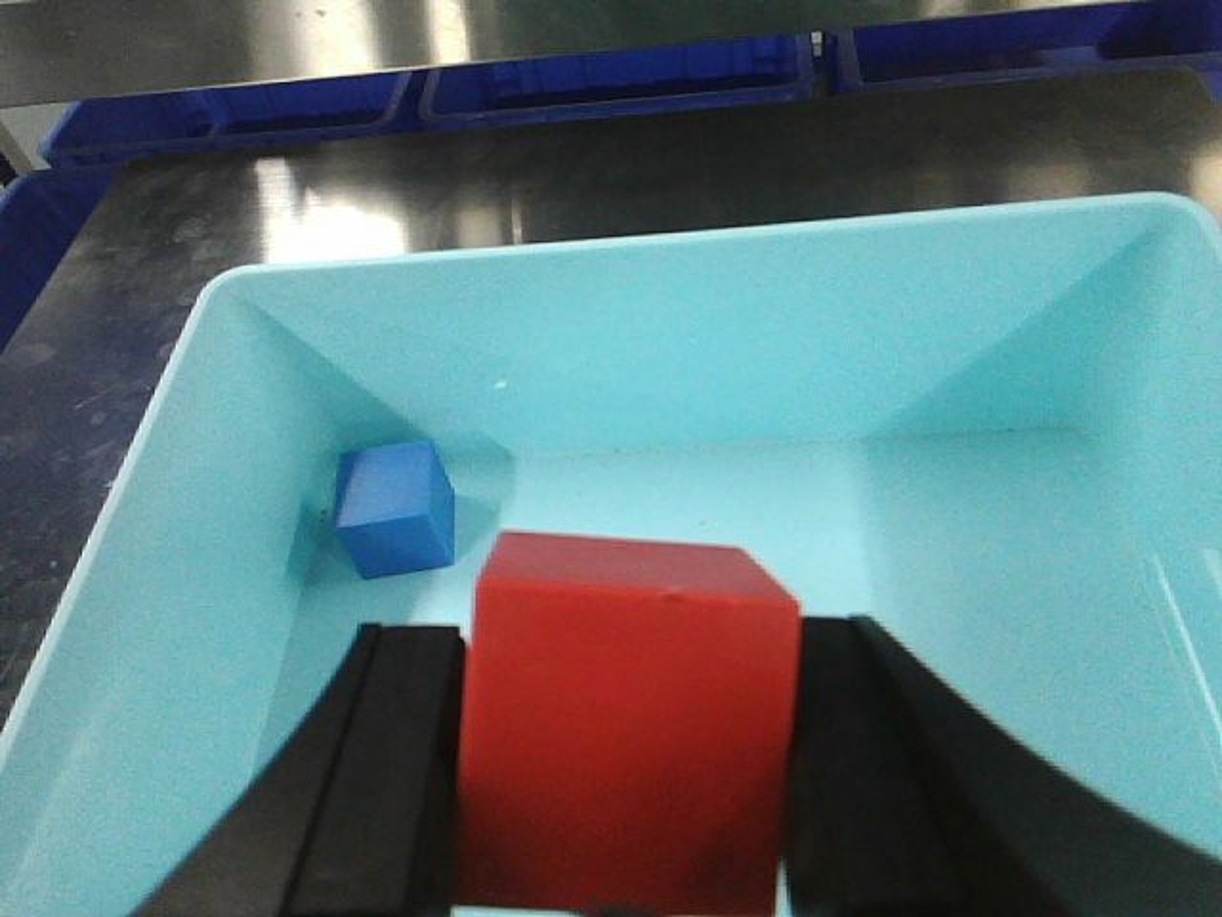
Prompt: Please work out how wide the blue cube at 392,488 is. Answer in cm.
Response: 4.4 centimeters

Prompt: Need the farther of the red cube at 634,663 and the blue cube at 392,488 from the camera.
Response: the blue cube

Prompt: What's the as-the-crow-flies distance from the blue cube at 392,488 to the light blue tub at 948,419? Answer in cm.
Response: 20.5 centimeters

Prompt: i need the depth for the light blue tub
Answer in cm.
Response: 35.2 centimeters

